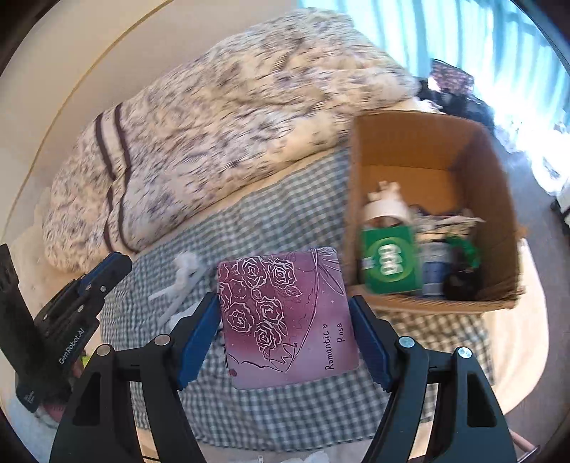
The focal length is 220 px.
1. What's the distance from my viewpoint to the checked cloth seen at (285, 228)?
17.0 in
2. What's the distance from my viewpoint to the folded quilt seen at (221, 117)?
22.1 in
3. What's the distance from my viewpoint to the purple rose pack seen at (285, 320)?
4.0 in
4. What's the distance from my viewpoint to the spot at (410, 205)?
13.6 in
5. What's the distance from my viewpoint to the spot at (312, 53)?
16.7 in
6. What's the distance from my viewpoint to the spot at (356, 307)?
3.7 in
